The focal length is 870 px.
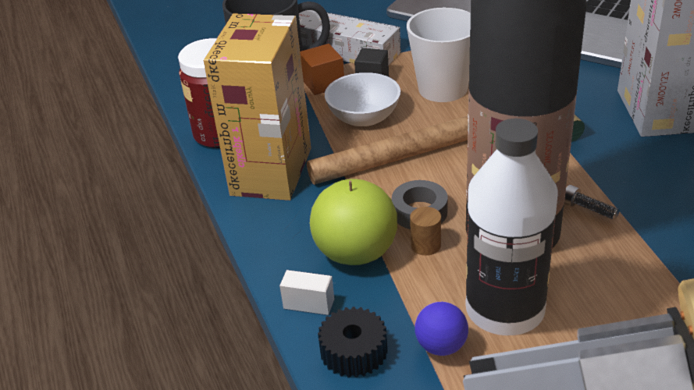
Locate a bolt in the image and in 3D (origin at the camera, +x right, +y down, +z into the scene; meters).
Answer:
(589,203), at (0.228, 0.008, 0.818)

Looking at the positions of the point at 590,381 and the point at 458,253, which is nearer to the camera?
the point at 590,381

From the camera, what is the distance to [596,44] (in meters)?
1.047

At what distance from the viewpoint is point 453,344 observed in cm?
68.0

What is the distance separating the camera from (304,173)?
0.907m

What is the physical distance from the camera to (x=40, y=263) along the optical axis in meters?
2.148

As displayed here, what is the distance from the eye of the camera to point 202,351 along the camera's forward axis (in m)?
1.887

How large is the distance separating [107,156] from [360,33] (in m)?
1.595

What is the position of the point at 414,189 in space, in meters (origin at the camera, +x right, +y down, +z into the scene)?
(0.065, -0.005, 0.847)

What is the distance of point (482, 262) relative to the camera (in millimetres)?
678

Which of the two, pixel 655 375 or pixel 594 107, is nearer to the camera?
pixel 655 375

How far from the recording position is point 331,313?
28.21 inches

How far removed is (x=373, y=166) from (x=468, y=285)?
0.221 metres

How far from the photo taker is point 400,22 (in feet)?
3.776

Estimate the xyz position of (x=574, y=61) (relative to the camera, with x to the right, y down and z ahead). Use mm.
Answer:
(176, -104, 673)

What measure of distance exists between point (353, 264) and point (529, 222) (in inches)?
7.43

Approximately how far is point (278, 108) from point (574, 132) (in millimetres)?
319

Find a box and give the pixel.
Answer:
(259, 104)

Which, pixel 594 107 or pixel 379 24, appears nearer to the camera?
pixel 594 107

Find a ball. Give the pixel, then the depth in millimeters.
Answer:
(441, 328), 676 millimeters
